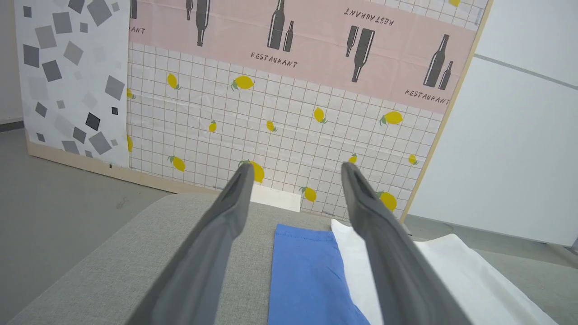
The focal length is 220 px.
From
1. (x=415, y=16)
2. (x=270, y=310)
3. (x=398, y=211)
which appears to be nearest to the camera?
(x=270, y=310)

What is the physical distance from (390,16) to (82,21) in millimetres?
1168

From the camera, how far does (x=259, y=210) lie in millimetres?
448

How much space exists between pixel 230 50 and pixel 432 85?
768 mm

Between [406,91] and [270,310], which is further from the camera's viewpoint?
[406,91]

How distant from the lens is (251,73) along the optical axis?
0.853 meters

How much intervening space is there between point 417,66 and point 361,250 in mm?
736

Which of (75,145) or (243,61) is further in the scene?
(75,145)

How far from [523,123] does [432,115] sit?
57.9 centimetres

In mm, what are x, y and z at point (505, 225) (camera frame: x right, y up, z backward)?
(1197, -401, -1162)

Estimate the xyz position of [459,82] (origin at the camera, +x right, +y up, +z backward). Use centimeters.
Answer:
(63.9, 26.1, -80.7)

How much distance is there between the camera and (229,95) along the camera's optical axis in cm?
88.4

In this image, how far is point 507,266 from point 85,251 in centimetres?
112.6

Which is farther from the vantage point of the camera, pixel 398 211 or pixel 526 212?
pixel 526 212

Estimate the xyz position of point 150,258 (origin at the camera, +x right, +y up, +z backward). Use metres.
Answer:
(-0.182, -0.141, -0.289)

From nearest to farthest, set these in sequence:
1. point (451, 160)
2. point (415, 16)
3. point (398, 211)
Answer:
point (415, 16), point (398, 211), point (451, 160)

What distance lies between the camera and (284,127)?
2.975ft

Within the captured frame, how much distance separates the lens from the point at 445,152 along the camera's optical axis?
106.9 centimetres

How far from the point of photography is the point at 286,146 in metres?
0.931

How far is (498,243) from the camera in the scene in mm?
1156

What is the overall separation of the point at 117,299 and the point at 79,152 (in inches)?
44.76

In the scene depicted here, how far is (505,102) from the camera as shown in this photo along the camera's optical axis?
97.9 centimetres

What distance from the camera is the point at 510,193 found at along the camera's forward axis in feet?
3.628
